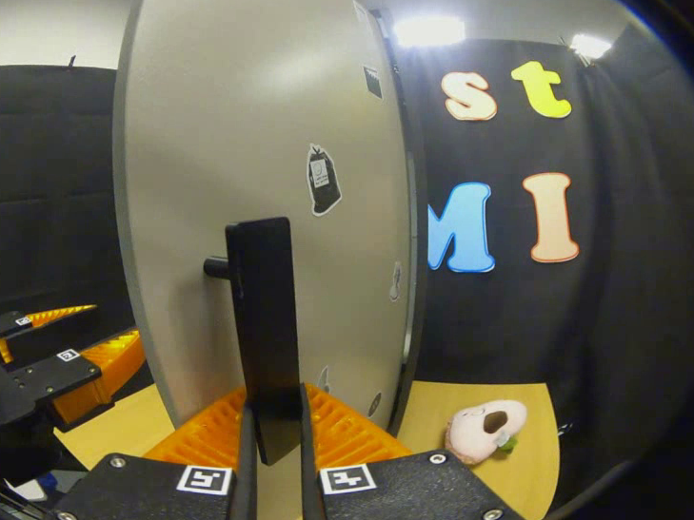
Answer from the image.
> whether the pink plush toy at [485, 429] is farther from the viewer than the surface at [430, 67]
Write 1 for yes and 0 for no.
0
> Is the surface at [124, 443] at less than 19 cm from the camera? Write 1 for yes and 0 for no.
0
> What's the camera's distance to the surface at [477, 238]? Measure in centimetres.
85.5 cm
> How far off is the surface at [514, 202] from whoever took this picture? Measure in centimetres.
82.1 cm
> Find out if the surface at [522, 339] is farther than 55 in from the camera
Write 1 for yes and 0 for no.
0
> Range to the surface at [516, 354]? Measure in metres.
0.832 m
